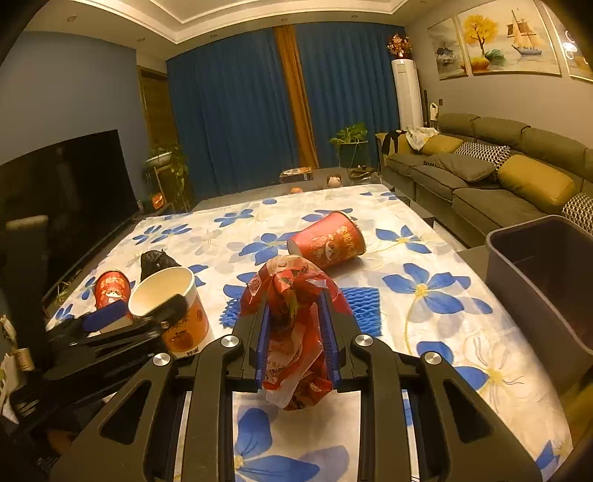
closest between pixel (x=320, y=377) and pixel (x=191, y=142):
pixel (x=320, y=377)
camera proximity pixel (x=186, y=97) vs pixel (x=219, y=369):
pixel (x=219, y=369)
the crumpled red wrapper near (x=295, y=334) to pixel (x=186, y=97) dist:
3.64 m
